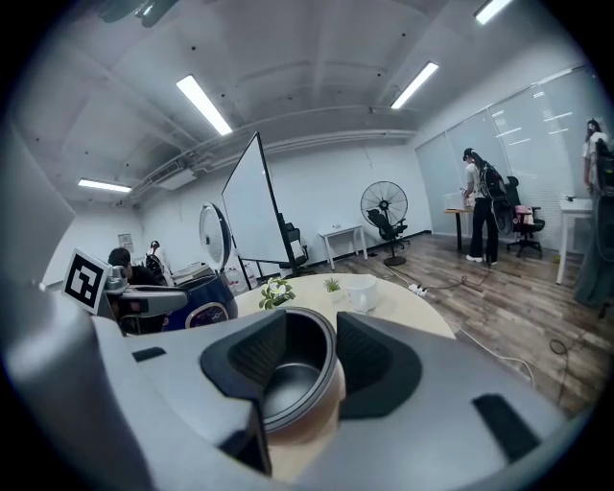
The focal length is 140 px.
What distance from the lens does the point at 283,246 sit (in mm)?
890

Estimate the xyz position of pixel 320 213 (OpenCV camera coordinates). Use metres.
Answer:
(0.186, -0.670, 3.248)

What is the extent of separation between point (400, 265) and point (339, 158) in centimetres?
270.1

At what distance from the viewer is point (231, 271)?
2807 millimetres

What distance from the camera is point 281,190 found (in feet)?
10.327

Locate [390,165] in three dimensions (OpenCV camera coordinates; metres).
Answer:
(2.005, -1.988, 3.196)

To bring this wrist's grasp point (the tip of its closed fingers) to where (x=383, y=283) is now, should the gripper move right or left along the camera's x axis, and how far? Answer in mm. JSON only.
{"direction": "right", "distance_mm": 284}

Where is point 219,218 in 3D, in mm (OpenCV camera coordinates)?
(-298, -78, 411)

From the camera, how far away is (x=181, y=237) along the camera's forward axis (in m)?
3.036

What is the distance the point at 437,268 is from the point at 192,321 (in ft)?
8.321

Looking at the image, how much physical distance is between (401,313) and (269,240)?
0.890 metres

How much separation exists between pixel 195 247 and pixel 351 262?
3.830 m

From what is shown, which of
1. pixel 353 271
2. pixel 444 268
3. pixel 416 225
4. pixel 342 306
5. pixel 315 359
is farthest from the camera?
pixel 416 225

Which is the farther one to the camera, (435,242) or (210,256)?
(435,242)

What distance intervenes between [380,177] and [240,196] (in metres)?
3.315

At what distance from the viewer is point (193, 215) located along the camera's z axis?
9.899 feet

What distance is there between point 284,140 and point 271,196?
2439 millimetres

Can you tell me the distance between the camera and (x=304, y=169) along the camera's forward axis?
3.125 m

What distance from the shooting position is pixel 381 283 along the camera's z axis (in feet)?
1.733

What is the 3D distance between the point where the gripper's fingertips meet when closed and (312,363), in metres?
0.257

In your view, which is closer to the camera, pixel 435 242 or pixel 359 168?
pixel 435 242

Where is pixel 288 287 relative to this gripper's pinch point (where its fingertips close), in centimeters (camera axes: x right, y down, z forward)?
(-7.6, 9.9, 37.1)

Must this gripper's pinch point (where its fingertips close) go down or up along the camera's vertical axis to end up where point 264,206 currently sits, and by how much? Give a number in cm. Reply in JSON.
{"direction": "up", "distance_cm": 29.3}

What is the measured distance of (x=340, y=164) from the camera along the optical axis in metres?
3.160

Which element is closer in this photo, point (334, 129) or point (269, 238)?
point (269, 238)

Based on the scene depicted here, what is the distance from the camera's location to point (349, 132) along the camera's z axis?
258.0cm

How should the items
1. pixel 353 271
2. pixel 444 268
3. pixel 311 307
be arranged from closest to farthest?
pixel 311 307 → pixel 444 268 → pixel 353 271
